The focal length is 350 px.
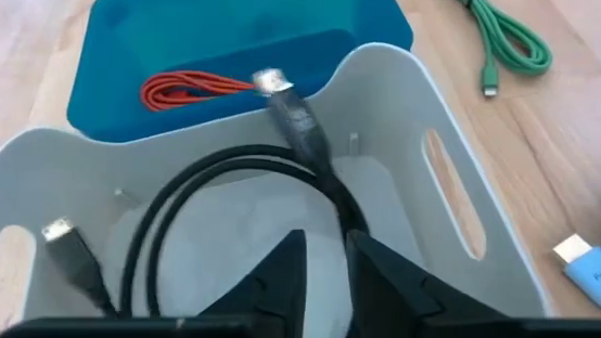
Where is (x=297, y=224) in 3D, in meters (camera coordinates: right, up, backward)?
(-0.002, -0.033, -0.208)

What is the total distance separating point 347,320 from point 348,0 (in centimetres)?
21.0

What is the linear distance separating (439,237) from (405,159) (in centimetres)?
4.6

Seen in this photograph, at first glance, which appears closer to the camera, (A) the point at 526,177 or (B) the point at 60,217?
(B) the point at 60,217

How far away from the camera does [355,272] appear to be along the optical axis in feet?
0.31

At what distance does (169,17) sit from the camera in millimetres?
253

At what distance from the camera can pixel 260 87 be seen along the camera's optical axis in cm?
17.8

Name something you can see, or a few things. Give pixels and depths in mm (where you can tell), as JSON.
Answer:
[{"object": "grey bin", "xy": [462, 213]}, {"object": "black USB cable", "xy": [240, 166]}, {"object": "red cable", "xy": [196, 89]}, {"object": "teal bin", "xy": [160, 30], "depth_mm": 257}]

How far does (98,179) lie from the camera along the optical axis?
196mm

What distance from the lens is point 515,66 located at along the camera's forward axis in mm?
244

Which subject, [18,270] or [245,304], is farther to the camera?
[18,270]

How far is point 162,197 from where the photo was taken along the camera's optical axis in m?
0.20

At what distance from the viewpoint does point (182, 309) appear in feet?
0.62

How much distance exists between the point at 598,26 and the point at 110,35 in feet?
1.14

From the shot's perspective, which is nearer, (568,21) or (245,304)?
(245,304)

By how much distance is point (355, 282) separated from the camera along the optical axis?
94 millimetres

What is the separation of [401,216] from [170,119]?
13.8 centimetres

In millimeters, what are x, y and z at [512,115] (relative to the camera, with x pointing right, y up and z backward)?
(136, 34, -229)
